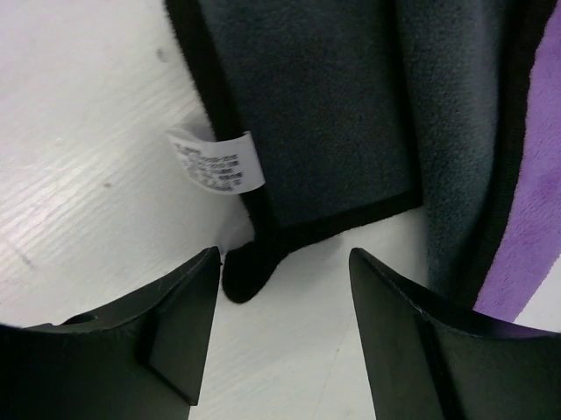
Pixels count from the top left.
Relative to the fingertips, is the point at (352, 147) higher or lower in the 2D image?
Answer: higher
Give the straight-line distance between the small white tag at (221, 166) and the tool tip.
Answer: 4.8 cm
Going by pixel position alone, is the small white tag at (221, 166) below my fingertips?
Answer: no
